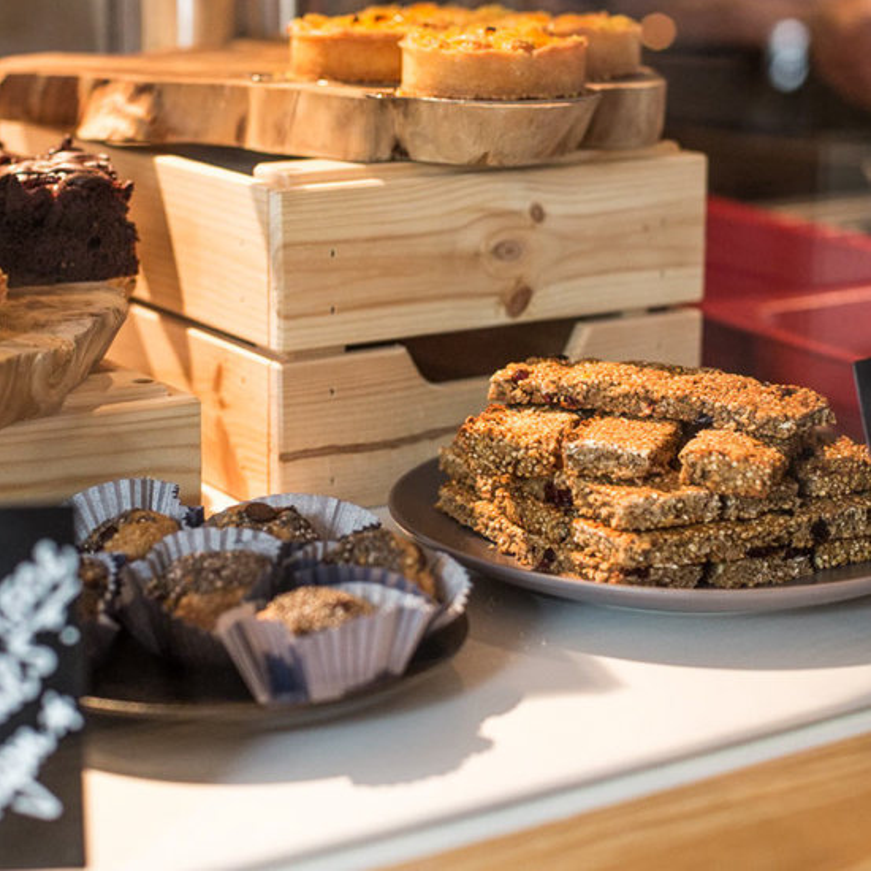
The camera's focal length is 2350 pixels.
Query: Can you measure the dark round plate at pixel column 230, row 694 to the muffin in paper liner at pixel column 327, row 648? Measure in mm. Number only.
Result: 49
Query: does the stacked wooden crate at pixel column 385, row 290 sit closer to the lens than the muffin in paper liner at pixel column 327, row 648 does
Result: No.
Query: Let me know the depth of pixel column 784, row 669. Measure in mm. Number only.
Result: 1021
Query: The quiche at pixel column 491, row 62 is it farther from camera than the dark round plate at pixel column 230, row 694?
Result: Yes.
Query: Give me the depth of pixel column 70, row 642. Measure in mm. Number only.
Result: 883
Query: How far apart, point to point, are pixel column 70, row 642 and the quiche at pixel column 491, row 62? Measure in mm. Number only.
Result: 421
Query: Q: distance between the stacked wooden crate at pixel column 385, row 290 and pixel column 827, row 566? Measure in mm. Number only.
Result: 288
